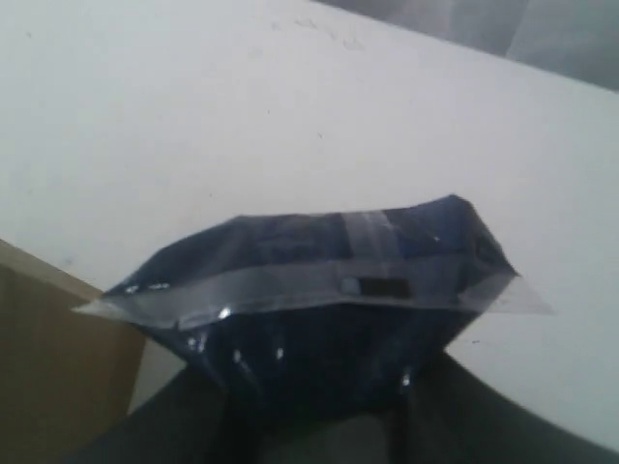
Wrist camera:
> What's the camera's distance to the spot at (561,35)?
46.3 cm.
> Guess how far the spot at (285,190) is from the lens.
That's 37.7 cm.
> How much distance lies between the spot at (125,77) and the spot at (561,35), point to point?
Roughly 41.0 cm.
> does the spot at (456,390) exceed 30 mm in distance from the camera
Yes
